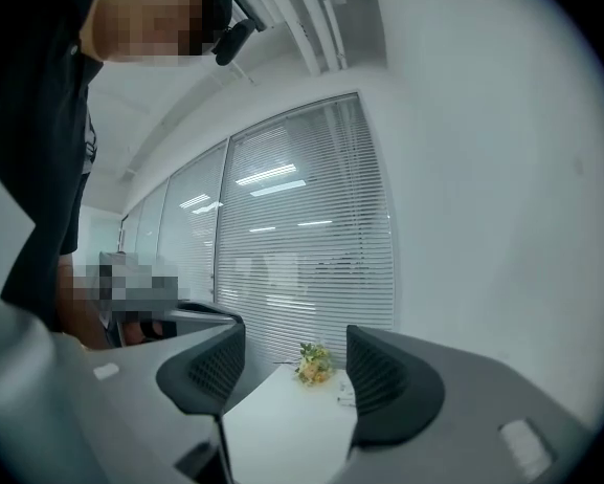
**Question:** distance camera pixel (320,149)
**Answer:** 0.90 meters

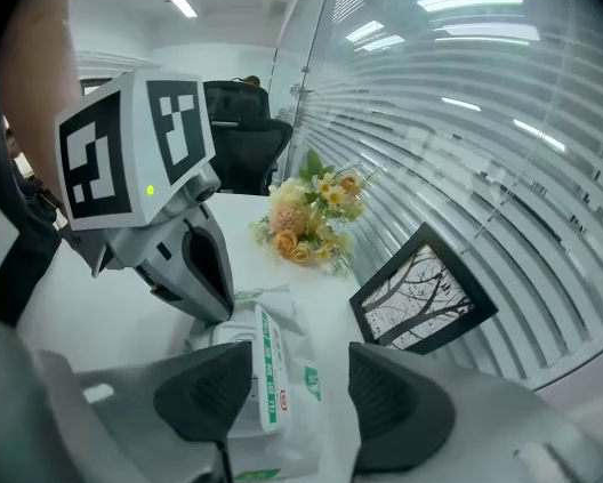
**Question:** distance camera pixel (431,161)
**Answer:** 0.20 meters

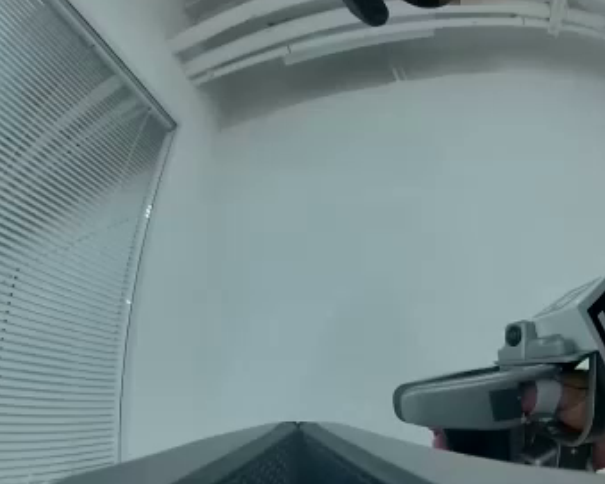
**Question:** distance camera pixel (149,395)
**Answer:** 0.83 meters

